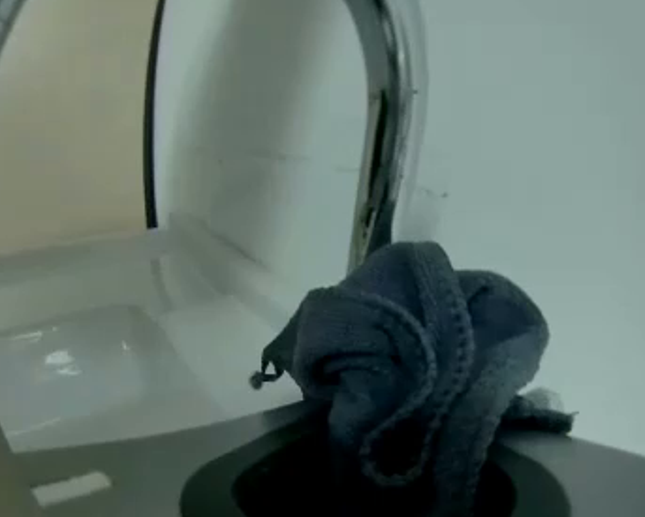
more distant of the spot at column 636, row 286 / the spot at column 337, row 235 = spot at column 337, row 235
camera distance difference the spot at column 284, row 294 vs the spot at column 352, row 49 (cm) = 11.1
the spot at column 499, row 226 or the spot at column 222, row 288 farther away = spot at column 222, row 288
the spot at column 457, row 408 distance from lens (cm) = 5.9
